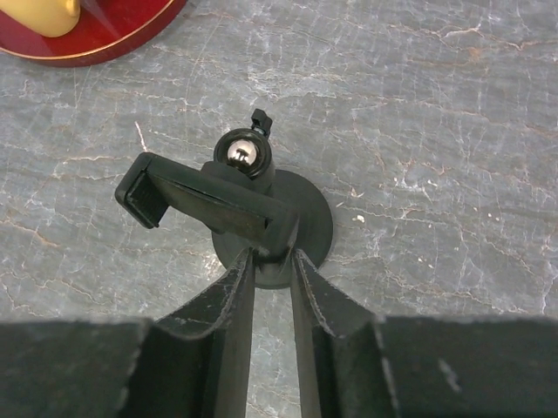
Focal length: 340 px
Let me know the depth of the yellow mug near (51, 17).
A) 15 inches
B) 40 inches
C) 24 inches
A)
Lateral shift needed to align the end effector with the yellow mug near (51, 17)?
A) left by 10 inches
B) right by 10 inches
A)
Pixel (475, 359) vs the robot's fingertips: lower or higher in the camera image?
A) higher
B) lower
B)
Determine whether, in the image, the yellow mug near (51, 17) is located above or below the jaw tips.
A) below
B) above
B)
